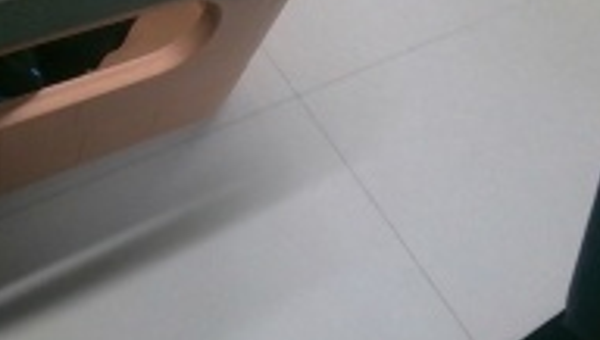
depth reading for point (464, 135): 0.262 meters.
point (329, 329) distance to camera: 0.201 meters.
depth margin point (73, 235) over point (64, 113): 0.033 meters.
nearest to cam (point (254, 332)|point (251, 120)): Point (254, 332).
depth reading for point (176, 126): 0.213 meters.
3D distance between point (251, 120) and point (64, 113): 0.086 meters.
